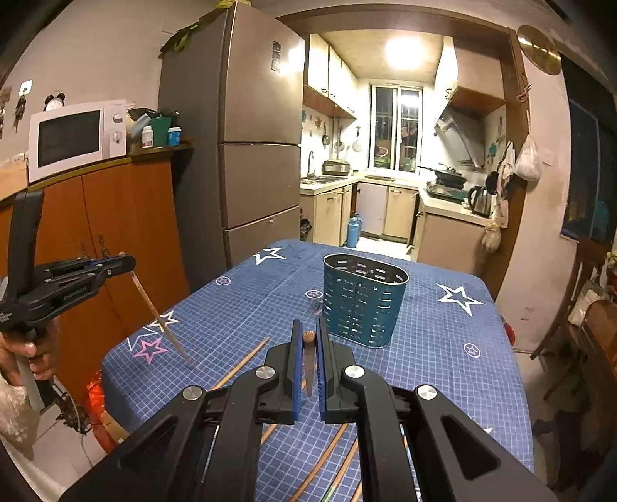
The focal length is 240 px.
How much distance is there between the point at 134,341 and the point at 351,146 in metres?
3.461

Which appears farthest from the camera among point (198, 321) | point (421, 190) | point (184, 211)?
point (421, 190)

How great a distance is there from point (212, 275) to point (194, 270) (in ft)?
0.474

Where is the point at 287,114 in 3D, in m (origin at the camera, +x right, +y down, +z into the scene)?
(-0.099, -0.747, 1.023)

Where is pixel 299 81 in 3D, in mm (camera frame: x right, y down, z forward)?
(-44, -977, 1008)

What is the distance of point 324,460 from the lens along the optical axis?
217mm

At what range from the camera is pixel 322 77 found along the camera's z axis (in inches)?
66.54

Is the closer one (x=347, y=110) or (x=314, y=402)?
(x=314, y=402)

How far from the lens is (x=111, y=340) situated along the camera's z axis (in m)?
0.677

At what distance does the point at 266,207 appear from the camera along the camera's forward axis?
42.76 inches

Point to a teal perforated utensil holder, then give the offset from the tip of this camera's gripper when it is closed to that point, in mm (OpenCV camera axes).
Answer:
[363,301], offset (92, 28, 258)

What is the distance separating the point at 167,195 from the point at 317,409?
0.960m

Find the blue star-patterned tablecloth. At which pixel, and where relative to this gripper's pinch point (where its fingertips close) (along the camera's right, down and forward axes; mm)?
(444,340), offset (281, 123, 284)

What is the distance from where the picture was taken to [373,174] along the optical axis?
3.115m

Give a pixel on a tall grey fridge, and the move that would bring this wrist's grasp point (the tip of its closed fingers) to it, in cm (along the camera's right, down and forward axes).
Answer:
(247, 155), offset (-24.7, -48.0, 75.5)

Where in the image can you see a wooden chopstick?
(160,319)

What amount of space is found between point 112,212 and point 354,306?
0.869 m

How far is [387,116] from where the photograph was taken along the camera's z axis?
284.7 centimetres

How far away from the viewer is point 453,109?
144.3cm

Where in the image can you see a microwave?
(73,139)

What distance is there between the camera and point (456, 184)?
5.687 ft

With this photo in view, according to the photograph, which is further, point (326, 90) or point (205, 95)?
point (326, 90)
